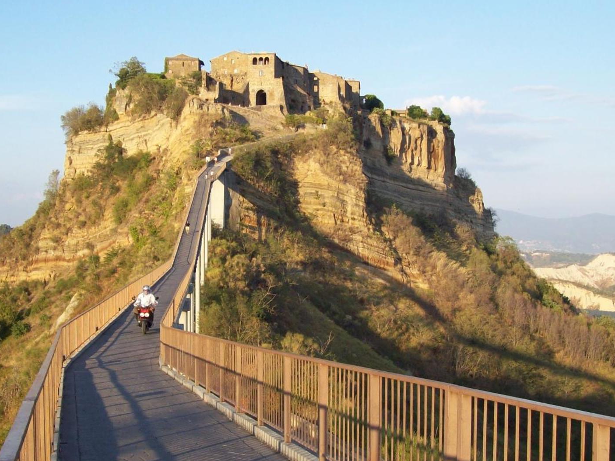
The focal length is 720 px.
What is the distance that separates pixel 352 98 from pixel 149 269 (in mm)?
44015

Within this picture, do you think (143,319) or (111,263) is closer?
(143,319)

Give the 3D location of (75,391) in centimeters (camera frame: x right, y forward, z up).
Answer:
(-405, 1228, -281)

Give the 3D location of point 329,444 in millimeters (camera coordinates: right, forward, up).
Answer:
(226, 7441, -2222)

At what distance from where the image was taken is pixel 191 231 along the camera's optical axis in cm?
3295

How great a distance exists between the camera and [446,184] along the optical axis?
67244 millimetres

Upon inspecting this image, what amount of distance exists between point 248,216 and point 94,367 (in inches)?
823

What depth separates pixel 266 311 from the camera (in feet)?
85.5

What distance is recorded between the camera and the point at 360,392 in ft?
22.4

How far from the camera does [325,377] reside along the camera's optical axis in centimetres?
716

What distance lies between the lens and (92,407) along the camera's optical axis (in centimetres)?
1086

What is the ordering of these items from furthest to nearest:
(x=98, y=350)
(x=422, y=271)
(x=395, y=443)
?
(x=422, y=271) → (x=98, y=350) → (x=395, y=443)

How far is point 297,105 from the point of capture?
216 ft

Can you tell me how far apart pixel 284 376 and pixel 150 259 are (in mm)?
26646

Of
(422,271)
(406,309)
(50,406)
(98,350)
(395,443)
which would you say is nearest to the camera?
(395,443)

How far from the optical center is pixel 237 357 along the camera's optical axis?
33.2 feet

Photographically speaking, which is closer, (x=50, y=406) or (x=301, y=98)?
(x=50, y=406)

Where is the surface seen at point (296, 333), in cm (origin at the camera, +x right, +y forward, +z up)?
(-41, 2547, -365)

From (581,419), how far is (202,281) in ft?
71.5

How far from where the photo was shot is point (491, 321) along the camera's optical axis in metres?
43.2

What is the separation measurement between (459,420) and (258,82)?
198 feet

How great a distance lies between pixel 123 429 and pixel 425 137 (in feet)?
199
